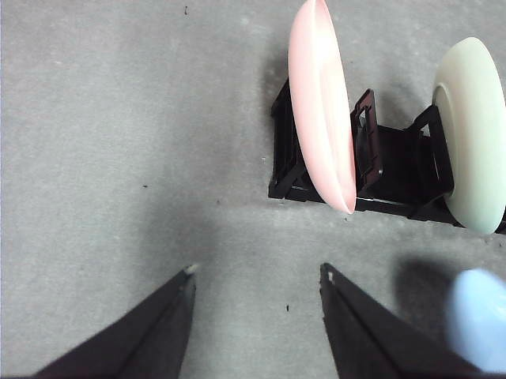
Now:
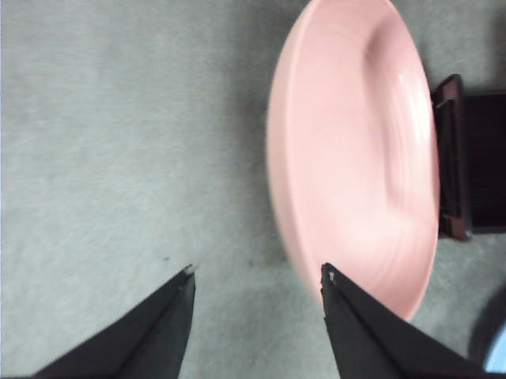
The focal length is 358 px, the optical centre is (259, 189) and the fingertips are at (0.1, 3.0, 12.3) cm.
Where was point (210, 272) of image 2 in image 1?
[182, 203]
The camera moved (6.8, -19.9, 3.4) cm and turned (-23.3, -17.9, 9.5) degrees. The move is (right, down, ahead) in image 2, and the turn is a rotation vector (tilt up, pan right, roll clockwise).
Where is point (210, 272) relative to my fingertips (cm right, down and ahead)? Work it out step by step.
In image 1: (182, 203)
Lens distortion: small
With the camera's turn undone = (182, 203) rotated by (23.3, 17.9, -9.5) degrees = (286, 56)
Disparity in y = 56 - 272 = -216 px
Pixels from centre = 56 - 189 = -133 px
Depth = (focal length * move down - pixels from centre * move ahead) / disparity = (358 * (-19.9) - (-133) * 3.4) / (-216) = (-7124.2 - (-452.2)) / (-216) = -6672 / (-216) = 30.9 cm
Right of the camera = (x - centre x) * depth / focal length = (210 - 259) * 30.9 / 358 = -4.2 cm
Down from the camera = (y - centre y) * depth / focal length = (272 - 189) * 30.9 / 358 = 7.2 cm
From the fingertips = (right, down, depth) - fingertips = (-4.2, 7.2, 30.9) - (0.1, 3.0, 12.3) = (-4.3, 4.2, 18.6) cm
If I closed now, would that point be between the fingertips? no
